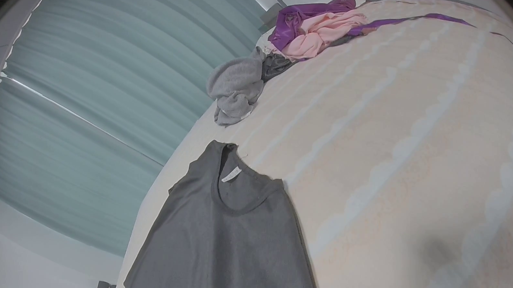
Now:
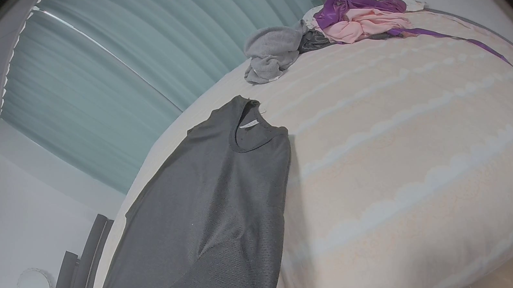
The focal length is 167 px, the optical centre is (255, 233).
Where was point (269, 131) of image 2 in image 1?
[258, 184]
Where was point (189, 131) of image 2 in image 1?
[170, 190]
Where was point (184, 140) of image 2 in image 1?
[167, 201]
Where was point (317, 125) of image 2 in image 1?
[319, 162]
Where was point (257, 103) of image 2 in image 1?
[234, 146]
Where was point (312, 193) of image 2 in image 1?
[347, 268]
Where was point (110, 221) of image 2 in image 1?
[113, 287]
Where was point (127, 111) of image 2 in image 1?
[109, 175]
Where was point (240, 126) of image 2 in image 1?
[222, 178]
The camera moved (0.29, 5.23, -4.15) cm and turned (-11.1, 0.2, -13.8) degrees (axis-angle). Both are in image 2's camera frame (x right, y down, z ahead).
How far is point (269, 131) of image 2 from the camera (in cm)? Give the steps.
Same point in image 1: (258, 184)
Lens distortion: too large to triangulate
Depth ≈ 21.2 cm
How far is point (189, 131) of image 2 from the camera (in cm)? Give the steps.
Same point in image 1: (170, 190)
Lens distortion: too large to triangulate
Depth ≈ 42.3 cm
